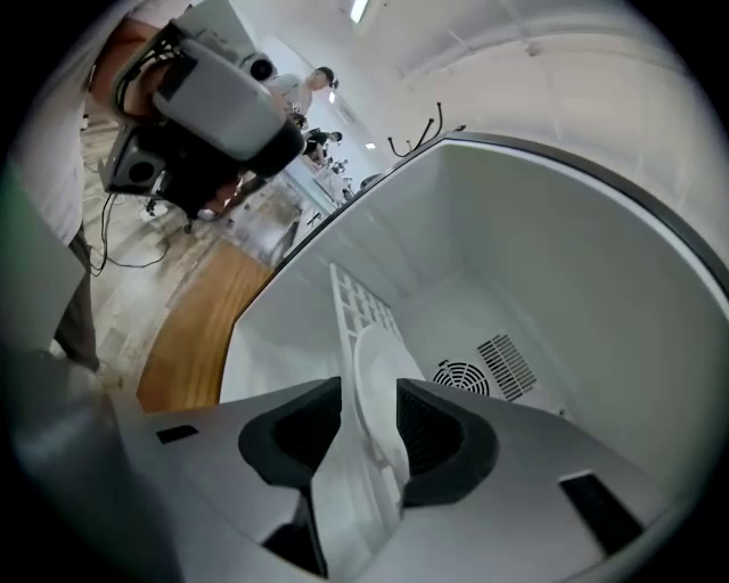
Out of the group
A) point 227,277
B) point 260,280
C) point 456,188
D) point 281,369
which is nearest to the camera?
point 456,188

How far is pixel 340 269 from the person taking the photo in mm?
231

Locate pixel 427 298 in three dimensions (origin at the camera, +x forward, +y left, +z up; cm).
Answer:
(31.0, -11.4, -1.4)

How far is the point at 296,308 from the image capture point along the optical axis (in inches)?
10.15

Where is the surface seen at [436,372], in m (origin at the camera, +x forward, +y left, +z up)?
(0.243, -0.109, -0.127)

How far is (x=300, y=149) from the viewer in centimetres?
4.9

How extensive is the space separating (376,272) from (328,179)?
9.548 feet

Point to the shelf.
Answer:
(355, 300)

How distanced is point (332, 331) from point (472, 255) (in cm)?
27.8

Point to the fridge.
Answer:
(548, 251)

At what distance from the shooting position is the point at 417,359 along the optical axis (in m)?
0.271

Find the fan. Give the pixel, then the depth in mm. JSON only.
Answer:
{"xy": [463, 377], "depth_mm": 218}

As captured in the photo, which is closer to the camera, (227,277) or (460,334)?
(460,334)

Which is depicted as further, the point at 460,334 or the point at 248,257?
the point at 248,257

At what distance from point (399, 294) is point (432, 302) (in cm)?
6.4

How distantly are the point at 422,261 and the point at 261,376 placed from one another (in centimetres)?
31.2

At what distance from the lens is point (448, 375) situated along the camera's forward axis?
0.232 metres

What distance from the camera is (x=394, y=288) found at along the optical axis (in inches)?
11.42

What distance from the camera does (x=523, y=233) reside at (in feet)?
0.406

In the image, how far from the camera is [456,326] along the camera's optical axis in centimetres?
25.9
